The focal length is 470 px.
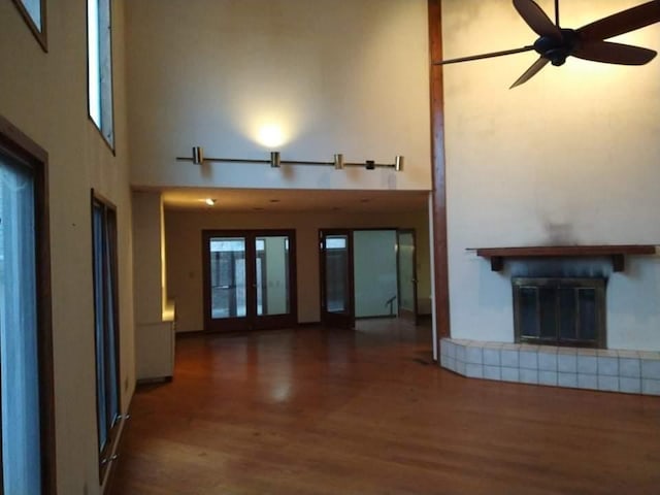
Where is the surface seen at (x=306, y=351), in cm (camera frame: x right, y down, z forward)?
(-34, 154, 702)

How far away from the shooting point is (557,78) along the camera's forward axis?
5.15 metres

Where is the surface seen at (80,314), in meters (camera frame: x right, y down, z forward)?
(-1.22, 0.33, 2.33)

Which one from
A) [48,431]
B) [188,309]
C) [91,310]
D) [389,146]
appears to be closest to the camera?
[48,431]

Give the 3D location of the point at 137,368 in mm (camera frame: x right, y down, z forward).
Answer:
(-2140, 1348, 5273)

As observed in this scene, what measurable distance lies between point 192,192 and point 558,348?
444cm

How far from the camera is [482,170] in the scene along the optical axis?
552 cm

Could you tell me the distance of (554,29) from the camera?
307 centimetres

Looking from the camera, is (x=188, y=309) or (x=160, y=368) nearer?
(x=160, y=368)

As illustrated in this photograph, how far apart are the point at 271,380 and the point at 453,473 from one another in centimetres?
279

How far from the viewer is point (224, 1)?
5.19 m

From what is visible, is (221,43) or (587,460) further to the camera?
(221,43)

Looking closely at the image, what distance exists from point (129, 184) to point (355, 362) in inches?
139

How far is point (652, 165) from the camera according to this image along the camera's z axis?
4.77 m

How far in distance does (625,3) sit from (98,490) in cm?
627

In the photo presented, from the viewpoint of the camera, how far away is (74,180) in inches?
89.4

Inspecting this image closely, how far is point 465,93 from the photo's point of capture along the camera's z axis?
5.57 m

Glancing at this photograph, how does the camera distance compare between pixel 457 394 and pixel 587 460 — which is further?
pixel 457 394

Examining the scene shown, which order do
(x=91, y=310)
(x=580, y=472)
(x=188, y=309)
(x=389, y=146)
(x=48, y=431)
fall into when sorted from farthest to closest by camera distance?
(x=188, y=309), (x=389, y=146), (x=580, y=472), (x=91, y=310), (x=48, y=431)

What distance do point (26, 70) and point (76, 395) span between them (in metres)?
1.40

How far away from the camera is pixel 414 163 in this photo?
5.78 meters

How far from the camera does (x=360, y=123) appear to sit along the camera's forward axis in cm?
562

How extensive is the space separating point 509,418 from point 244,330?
18.2 ft
